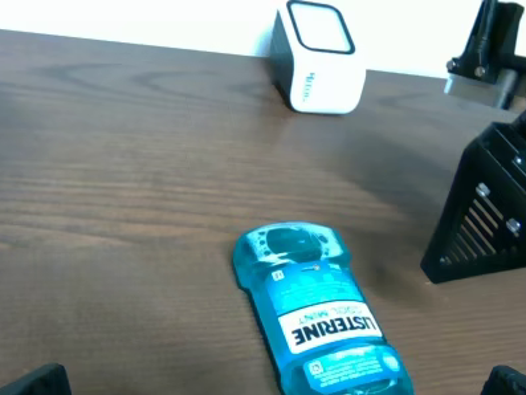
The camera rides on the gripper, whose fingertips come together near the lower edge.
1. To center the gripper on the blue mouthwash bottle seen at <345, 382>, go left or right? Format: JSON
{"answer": "right"}
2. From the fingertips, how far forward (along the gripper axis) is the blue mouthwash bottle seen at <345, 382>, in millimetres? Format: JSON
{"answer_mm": 88}
